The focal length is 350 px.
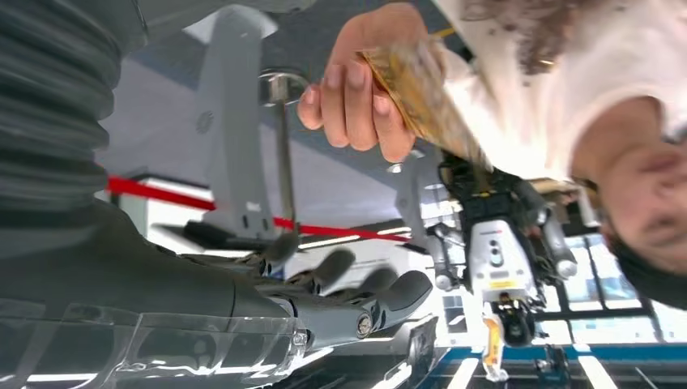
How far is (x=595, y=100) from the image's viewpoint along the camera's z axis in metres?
0.578

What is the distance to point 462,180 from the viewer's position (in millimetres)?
1927

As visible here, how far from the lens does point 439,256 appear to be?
75.52 inches

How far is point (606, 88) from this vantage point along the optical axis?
56.8 centimetres

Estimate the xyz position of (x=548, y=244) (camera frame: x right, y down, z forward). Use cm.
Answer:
(96.8, 21.3, 162.8)

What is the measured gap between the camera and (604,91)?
0.569 m

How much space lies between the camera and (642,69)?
21.47 inches

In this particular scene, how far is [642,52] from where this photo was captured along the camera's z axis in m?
0.546

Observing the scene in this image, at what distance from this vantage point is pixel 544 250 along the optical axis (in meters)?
1.657

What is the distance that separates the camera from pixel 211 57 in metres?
1.396
